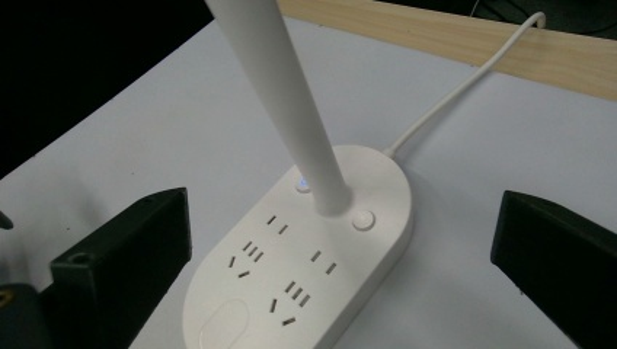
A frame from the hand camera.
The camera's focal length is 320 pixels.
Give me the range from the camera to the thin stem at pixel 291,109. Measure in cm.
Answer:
approximately 13.6 cm
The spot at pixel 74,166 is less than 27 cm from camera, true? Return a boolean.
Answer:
false
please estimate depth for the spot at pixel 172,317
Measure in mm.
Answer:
approximately 238 mm
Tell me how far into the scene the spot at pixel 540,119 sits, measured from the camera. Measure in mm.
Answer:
approximately 236 mm
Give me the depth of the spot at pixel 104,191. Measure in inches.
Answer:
approximately 13.6 in
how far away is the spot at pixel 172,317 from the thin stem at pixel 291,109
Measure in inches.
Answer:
approximately 7.7 in
